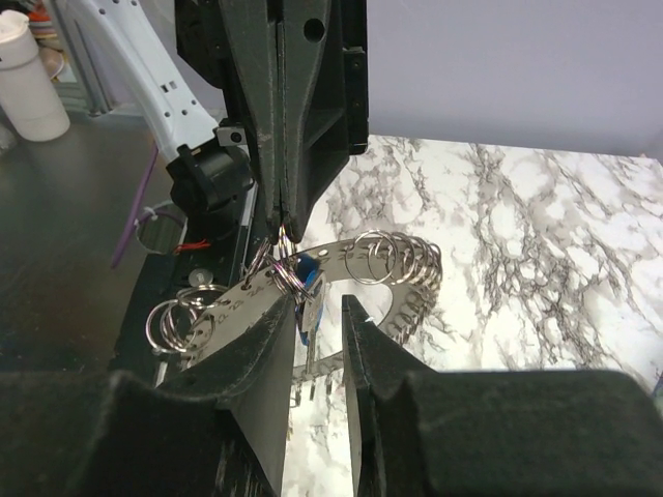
Q: What's the camera's distance to the surface at (333, 341)? Use millimetres.
A: 482
Q: How far into the scene is the surface at (573, 258), counting from the camera? Use millimetres.
A: 597
Q: Calculate the distance from the surface at (319, 263) to the surface at (573, 258). Use millimetres.
A: 570
Q: Which sits closer to the camera, the surface at (371, 24) or the surface at (292, 92), in this frame?
A: surface at (292, 92)
Q: What's the depth to the surface at (200, 251)? Use millimetres.
A: 539
Q: Distance from the surface at (320, 263) to the surface at (333, 341)? Use millimetres.
A: 344
